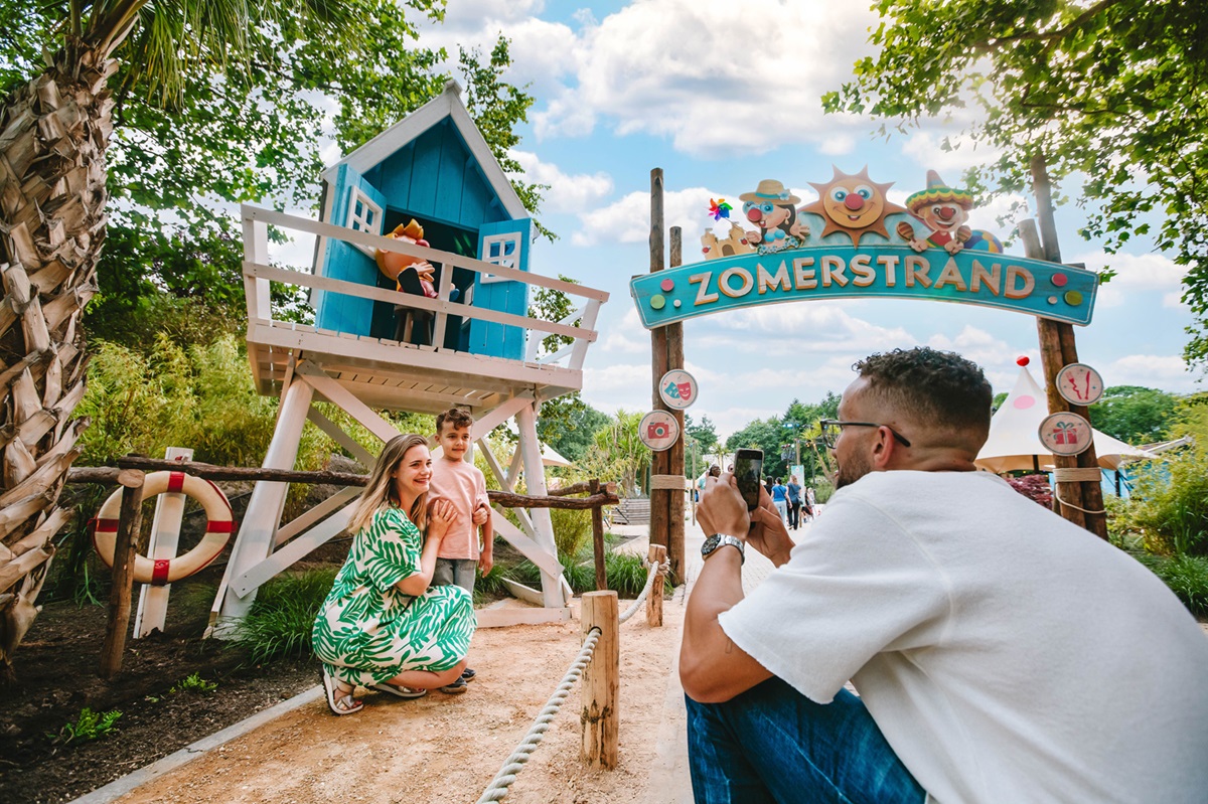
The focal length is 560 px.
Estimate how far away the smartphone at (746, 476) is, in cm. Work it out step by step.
Opposite edges: (753, 448), (748, 511)
Actual size across the view ≈ 21.0 cm
Apparent size = √((753 - 748)² + (511 - 448)²) = 63 px
Depth = focal length · actual size / apparent size = 560 · 21.0 / 63 = 186.7 cm
